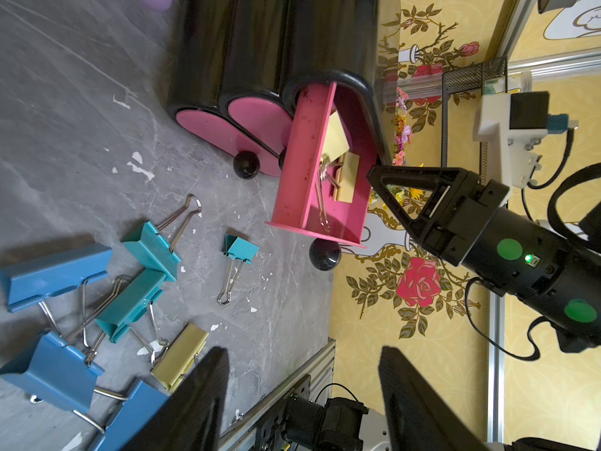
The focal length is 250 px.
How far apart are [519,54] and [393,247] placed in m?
0.559

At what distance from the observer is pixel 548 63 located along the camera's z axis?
61.7 cm

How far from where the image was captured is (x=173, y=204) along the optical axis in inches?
9.52

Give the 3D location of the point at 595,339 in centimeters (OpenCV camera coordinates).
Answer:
(20.8, 7.5, 17.9)

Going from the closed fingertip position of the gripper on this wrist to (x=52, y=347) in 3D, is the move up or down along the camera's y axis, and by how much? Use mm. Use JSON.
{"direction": "down", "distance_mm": 21}

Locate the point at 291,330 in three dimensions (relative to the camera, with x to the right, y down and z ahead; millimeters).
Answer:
(-18, 190, 494)

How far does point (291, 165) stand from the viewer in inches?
6.54

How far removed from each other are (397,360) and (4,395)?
0.725 ft

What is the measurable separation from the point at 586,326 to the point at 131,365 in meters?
0.347

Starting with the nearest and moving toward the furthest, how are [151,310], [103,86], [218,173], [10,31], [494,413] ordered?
[10,31], [103,86], [151,310], [218,173], [494,413]

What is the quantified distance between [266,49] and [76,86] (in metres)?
0.133

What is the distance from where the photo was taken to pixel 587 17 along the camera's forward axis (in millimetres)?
521

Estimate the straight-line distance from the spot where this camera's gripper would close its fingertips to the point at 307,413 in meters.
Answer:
0.439

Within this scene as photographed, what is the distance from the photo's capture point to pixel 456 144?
2.323ft

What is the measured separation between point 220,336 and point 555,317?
0.320 meters

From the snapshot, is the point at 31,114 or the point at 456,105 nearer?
the point at 31,114

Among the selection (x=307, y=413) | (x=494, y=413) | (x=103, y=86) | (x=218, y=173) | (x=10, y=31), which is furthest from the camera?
(x=494, y=413)

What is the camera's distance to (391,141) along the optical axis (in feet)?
0.875

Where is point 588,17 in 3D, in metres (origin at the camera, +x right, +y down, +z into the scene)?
(0.611, -0.415, 0.521)

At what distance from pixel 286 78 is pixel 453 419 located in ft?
0.598

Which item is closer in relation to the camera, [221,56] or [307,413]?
[221,56]

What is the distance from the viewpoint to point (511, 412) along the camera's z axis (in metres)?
0.584

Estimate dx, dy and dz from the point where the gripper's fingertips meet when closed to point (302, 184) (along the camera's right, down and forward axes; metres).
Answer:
(0.001, -0.073, 0.062)

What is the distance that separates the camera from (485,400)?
0.611 metres

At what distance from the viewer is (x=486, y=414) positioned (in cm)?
60.1

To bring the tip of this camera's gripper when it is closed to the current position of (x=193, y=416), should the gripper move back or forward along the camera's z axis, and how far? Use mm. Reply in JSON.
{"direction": "back", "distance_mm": 20}

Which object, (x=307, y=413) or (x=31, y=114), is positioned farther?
(x=307, y=413)
